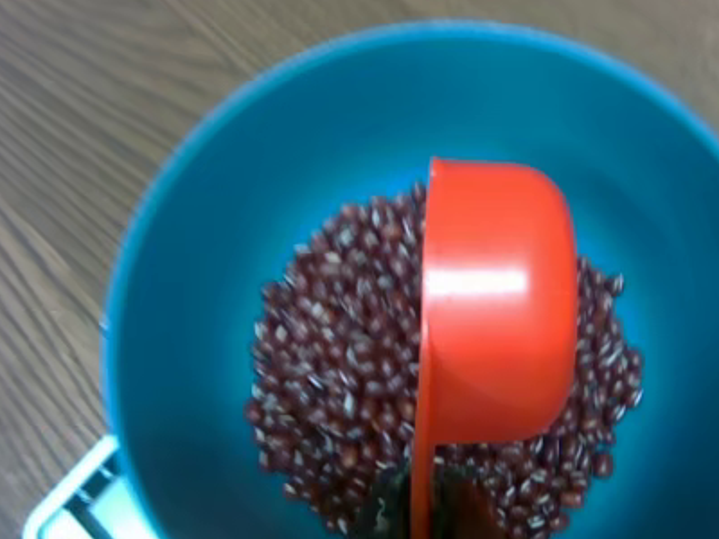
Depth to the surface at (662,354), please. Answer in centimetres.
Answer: 17.5
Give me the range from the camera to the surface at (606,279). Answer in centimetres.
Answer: 19.2
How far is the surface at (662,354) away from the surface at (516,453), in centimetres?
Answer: 5.7
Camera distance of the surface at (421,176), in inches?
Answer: 8.4
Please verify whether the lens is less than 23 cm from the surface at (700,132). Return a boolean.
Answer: True
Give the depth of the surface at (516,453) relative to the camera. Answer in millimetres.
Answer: 173
